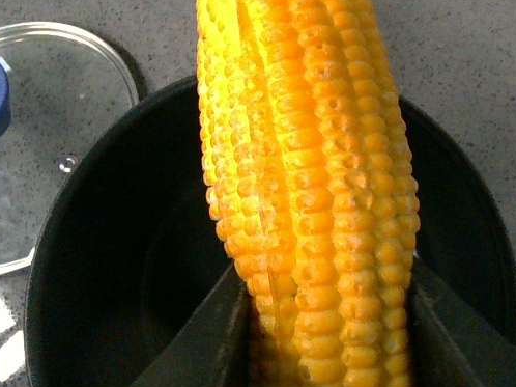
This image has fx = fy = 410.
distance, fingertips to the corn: 0.033 m.
